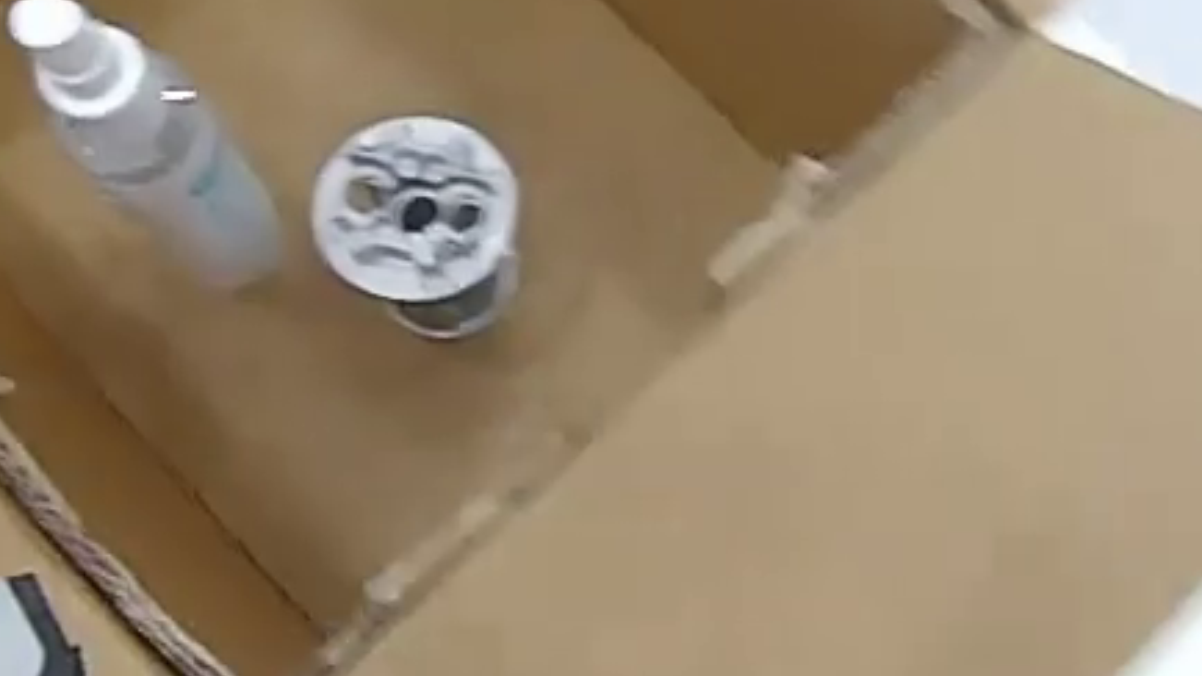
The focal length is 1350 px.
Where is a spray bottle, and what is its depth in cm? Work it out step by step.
Position in the image: (150, 142)
Edges: (89, 179), (198, 93)
Size in the image = √((198 - 89)² + (179 - 93)²) = 139 px
Physical size ≈ 3.7 cm
Distance = focal length · physical size / size in the image = 1350 · 3.7 / 139 = 35.9 cm
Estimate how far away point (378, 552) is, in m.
0.42
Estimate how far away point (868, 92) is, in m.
0.36
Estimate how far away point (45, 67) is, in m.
0.32
